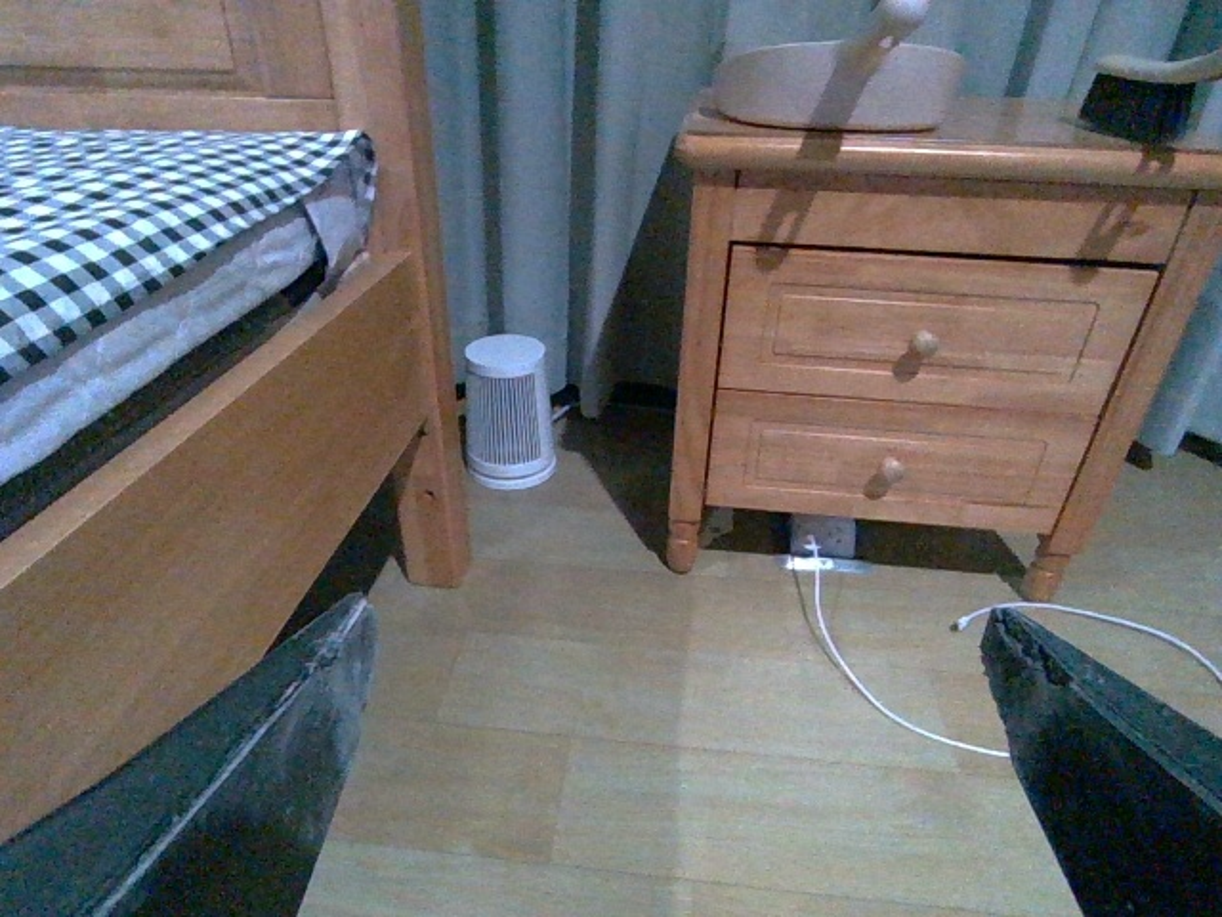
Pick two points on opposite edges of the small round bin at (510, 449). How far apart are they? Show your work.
Actual size ≈ 21.1 cm
Edges: (508, 335), (511, 487)
Size in the image = √((511 − 508)² + (487 − 335)²) = 152 px
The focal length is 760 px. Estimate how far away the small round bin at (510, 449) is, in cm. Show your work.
Depth = focal length × actual size ÷ size in the image = 760 × 21.1 ÷ 152 = 105.5 cm
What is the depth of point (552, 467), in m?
1.15
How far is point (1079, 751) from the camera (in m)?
0.08
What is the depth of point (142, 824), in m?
0.06
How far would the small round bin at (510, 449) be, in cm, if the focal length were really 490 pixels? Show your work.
Depth = focal length × actual size ÷ size in the image = 490 × 21.1 ÷ 152 = 68.0 cm
